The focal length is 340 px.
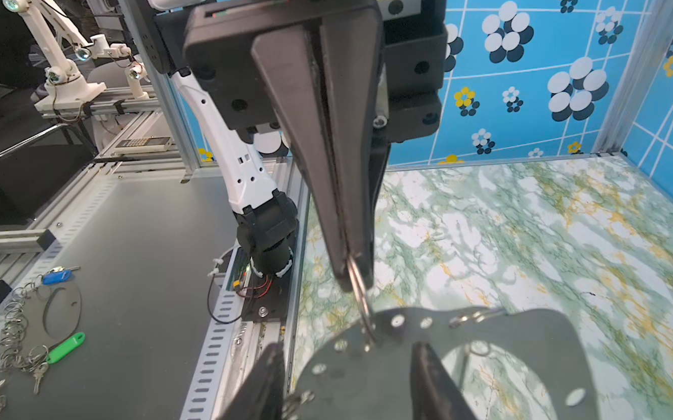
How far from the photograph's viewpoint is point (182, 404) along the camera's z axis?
47.8 cm

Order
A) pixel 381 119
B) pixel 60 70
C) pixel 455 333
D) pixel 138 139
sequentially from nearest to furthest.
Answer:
pixel 381 119 → pixel 455 333 → pixel 138 139 → pixel 60 70

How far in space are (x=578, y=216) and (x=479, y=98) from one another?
30.1cm

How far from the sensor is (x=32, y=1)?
3.173 feet

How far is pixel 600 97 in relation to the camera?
2.412 ft

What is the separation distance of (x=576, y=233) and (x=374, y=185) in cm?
62.8

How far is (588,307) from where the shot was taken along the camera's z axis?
1.677 ft

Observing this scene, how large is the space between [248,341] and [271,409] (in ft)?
1.526

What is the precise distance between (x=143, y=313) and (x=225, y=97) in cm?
54.6

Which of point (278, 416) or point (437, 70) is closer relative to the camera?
point (278, 416)

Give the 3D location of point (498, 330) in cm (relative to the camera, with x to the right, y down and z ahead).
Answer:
(23.2, 15.8, 50.0)

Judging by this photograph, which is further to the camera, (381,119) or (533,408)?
(533,408)

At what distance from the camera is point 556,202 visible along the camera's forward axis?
65.8cm

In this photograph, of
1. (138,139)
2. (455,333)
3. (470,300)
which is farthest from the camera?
(138,139)

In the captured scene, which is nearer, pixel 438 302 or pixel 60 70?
pixel 438 302

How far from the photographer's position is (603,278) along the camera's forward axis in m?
0.539

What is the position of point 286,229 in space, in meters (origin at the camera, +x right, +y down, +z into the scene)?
(-0.073, 0.024, 0.526)

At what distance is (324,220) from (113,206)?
83.0 cm

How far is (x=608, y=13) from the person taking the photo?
2.042ft

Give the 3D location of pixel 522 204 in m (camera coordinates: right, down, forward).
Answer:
(0.370, -0.012, 0.663)

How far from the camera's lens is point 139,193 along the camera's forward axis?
799 millimetres

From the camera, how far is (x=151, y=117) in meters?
1.065

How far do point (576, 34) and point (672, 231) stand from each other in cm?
39.3
